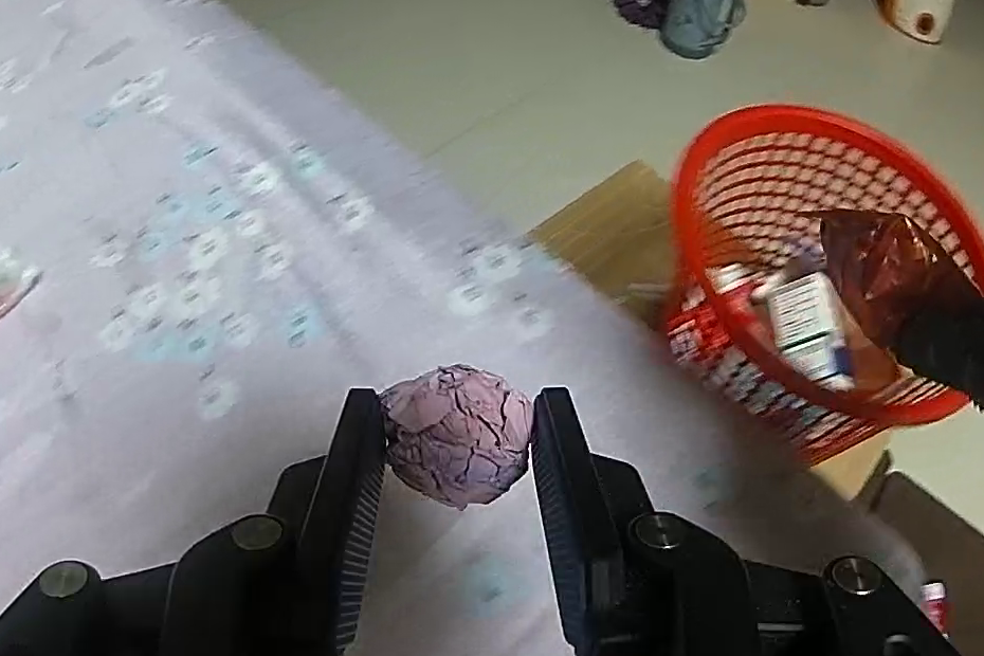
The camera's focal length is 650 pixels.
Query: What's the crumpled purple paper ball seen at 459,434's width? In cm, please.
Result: approx. 2.5 centimeters
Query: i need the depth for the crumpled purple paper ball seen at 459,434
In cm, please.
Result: approx. 10.5 centimeters
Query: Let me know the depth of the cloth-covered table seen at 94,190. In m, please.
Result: approx. 0.355 meters
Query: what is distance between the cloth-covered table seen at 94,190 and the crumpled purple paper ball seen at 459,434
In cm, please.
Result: approx. 34.1 centimeters
